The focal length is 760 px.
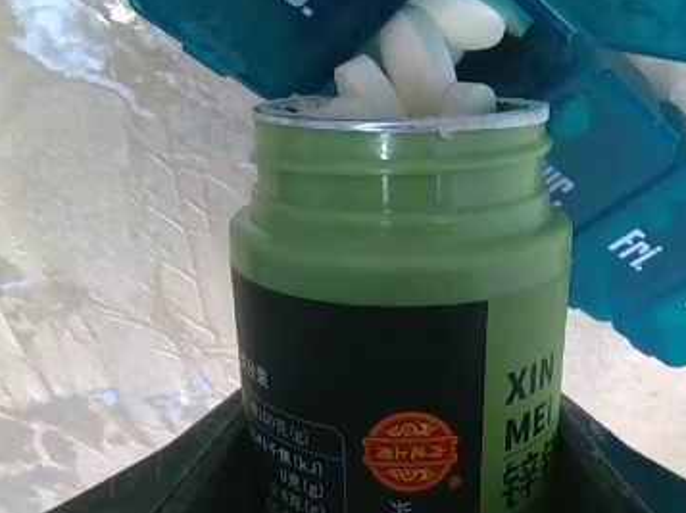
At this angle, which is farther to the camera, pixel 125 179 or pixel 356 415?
pixel 125 179

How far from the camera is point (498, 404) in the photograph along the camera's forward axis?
0.10 metres

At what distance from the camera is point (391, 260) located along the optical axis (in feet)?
0.30

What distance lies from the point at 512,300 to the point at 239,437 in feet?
0.15

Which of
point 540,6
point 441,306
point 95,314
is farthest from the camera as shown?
point 95,314

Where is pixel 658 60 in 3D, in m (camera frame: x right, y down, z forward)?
(0.060, -0.037, 0.142)

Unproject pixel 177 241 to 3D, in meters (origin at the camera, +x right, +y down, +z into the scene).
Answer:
(-0.037, -0.003, 0.174)

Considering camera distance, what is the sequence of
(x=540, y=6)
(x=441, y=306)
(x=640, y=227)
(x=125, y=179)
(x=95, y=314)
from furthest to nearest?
1. (x=95, y=314)
2. (x=125, y=179)
3. (x=640, y=227)
4. (x=540, y=6)
5. (x=441, y=306)

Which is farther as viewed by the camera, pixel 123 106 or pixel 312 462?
pixel 123 106

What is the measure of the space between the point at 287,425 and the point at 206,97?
2.86 inches

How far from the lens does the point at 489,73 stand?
12.5cm

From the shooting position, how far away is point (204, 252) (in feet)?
0.58

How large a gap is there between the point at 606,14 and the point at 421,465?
0.224ft

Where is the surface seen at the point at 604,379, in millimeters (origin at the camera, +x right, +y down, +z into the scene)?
(76, 36, 212)

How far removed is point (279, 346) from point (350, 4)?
50 mm

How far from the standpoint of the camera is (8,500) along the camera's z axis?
0.25m

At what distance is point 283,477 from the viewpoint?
106mm

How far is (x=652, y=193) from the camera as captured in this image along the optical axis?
13.5cm

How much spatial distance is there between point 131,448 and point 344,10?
6.57 inches

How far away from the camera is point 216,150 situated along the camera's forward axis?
15.7 centimetres

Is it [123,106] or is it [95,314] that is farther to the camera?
[95,314]

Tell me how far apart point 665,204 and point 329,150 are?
0.08 metres

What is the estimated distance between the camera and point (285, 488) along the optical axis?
0.11 metres
